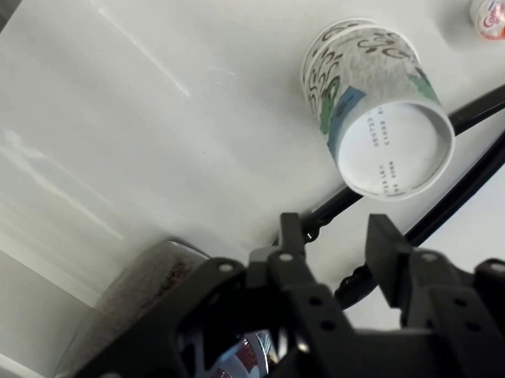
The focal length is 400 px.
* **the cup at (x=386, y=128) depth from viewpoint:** 21.6 cm
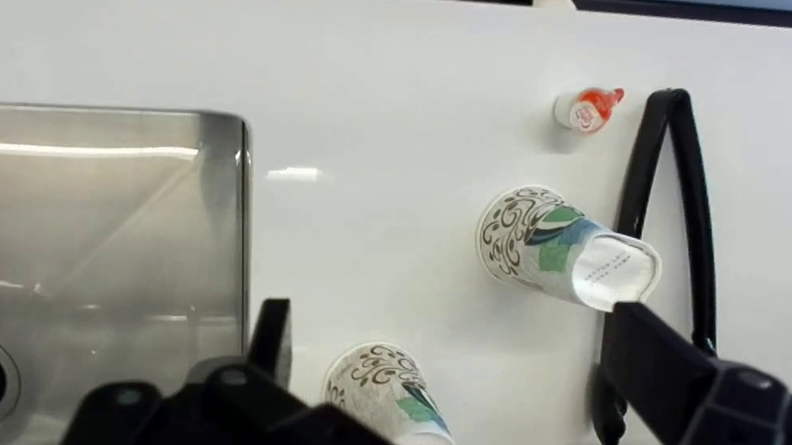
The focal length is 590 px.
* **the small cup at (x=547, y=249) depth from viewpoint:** 38.7 cm
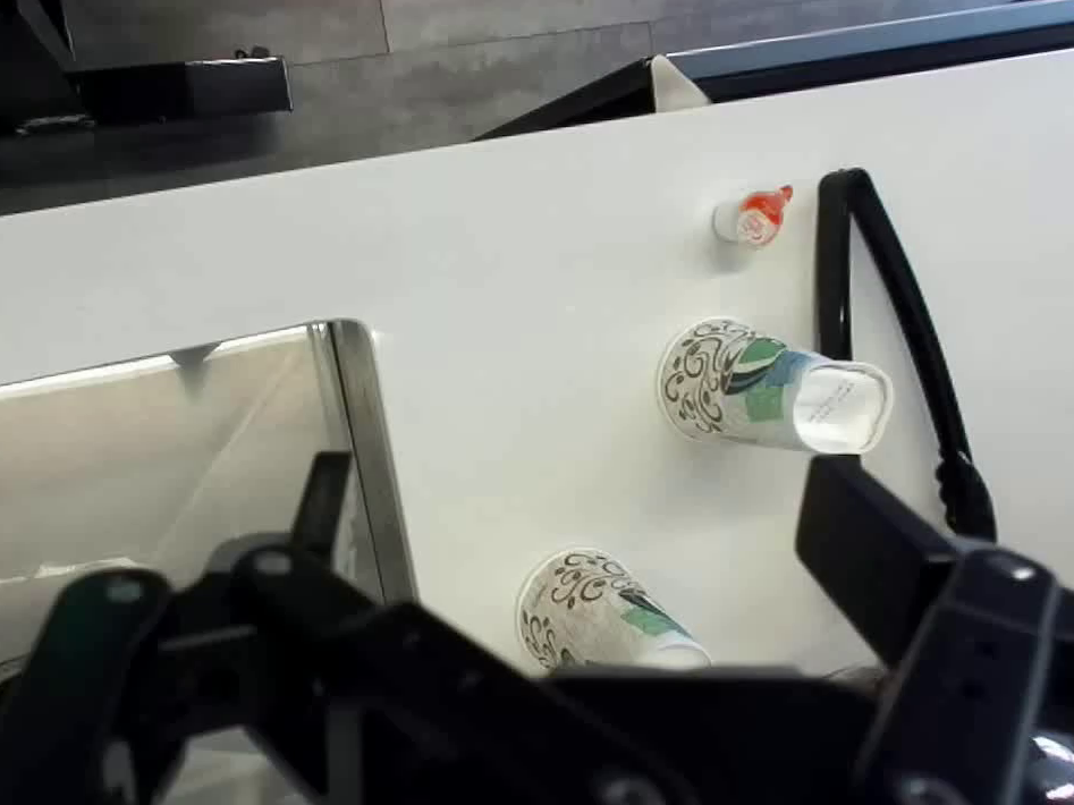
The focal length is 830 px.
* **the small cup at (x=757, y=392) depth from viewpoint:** 45.5 cm
